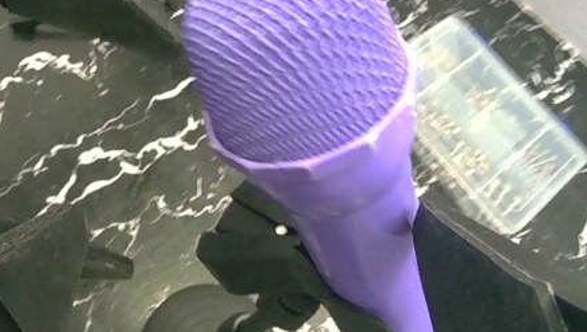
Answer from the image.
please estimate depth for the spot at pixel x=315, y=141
117 mm
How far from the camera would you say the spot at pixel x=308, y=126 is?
115 mm
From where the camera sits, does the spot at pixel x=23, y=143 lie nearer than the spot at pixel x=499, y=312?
no
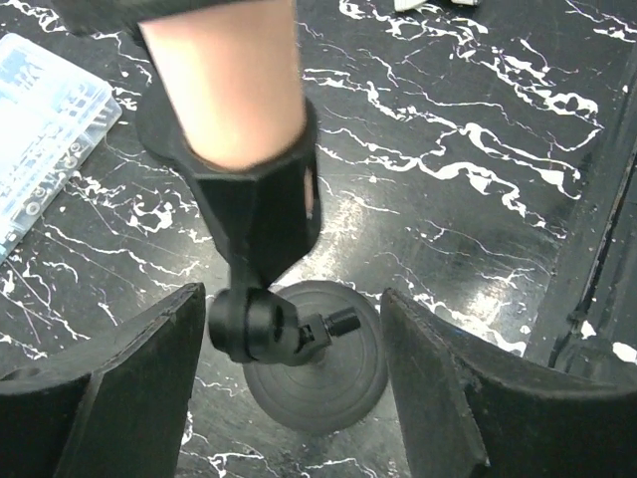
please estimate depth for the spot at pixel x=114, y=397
75 mm
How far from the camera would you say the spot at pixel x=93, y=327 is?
355 mm
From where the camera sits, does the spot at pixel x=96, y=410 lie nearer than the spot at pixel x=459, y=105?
yes
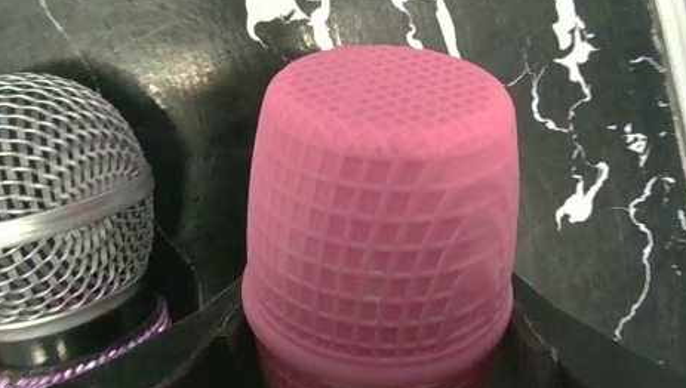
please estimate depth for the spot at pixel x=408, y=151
80 mm
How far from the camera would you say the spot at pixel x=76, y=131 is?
131 mm
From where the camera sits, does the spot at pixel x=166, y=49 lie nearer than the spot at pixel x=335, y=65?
no
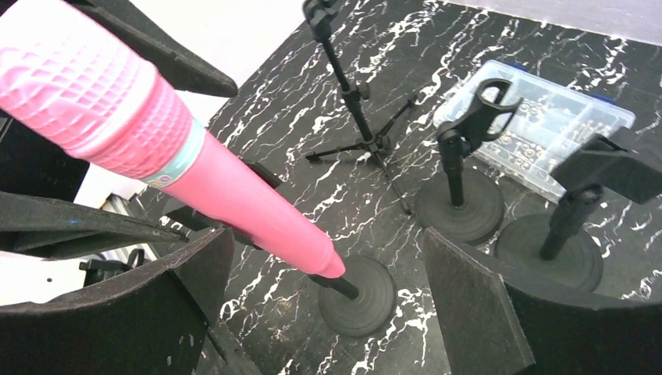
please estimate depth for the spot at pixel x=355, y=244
498 mm
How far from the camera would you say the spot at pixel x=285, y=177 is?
604 mm
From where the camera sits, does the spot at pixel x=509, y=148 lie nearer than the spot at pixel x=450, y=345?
no
